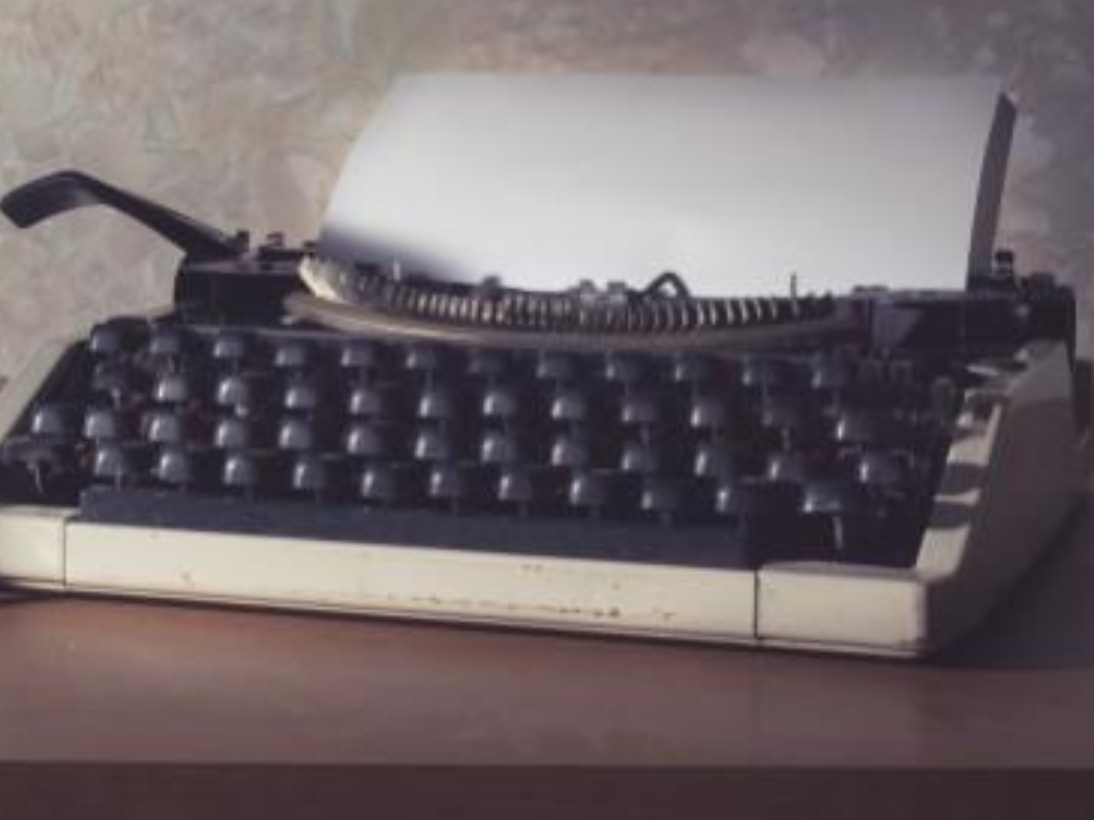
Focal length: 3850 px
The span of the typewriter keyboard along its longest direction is 25.7 centimeters.
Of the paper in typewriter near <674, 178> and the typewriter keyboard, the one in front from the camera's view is the typewriter keyboard.
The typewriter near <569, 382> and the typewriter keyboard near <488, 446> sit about 3.7 centimeters from each other.
